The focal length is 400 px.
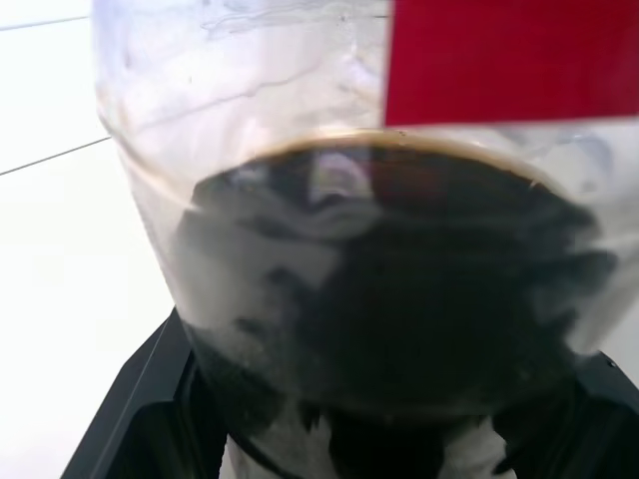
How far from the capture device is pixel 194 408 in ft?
0.213

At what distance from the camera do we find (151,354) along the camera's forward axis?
69 millimetres

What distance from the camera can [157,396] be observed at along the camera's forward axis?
0.200ft

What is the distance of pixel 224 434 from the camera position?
0.078 meters

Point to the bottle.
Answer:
(300, 200)

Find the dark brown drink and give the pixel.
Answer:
[399,330]

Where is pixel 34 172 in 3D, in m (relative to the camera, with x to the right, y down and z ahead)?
(-0.145, -0.035, 0.199)

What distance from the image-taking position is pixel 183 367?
0.067m

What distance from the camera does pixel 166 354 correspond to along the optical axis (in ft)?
0.227

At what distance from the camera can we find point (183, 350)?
2.78 inches

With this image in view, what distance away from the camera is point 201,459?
7.0 cm
